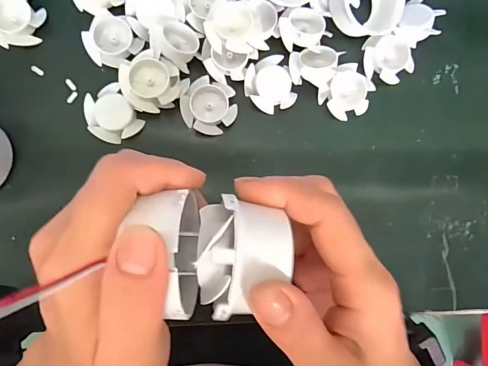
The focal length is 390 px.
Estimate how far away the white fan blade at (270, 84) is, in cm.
29.4
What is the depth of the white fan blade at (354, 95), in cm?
29.8
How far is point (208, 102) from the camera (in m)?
0.281
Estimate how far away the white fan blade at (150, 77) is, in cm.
27.6
